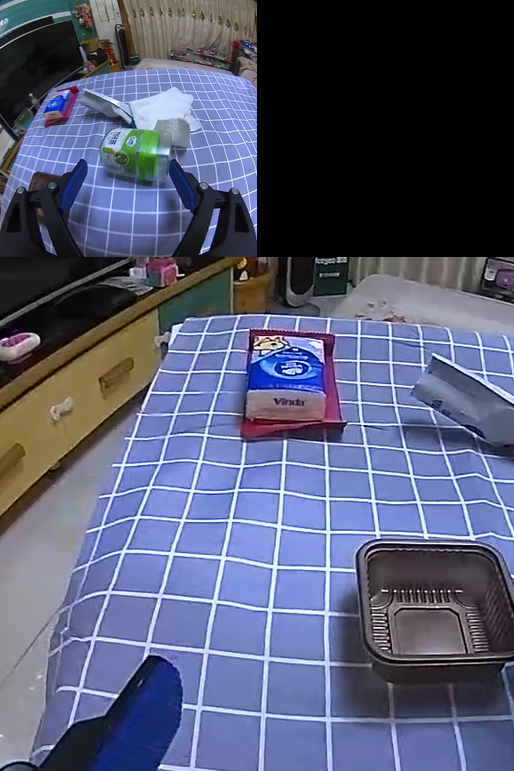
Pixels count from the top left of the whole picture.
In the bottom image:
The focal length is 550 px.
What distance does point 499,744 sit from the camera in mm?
190

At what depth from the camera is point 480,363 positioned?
414 millimetres

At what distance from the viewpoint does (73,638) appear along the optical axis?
239 mm

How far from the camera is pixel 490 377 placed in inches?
16.02

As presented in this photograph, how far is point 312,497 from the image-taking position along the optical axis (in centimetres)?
30.8

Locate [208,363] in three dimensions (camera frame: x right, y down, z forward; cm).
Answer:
(-4.1, -11.8, 42.1)

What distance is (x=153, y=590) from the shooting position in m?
0.256

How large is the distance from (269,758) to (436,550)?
121mm

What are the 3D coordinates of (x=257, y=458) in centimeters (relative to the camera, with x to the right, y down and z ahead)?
(0.0, -3.4, 33.6)

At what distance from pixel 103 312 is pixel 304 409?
52.18 inches

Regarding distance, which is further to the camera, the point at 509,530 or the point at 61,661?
the point at 509,530

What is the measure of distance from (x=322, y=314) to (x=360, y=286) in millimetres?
218

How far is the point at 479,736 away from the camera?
0.636 feet

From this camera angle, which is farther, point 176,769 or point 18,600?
point 18,600

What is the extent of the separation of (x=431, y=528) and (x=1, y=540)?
1.275 m

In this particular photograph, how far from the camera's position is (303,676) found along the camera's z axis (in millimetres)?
222
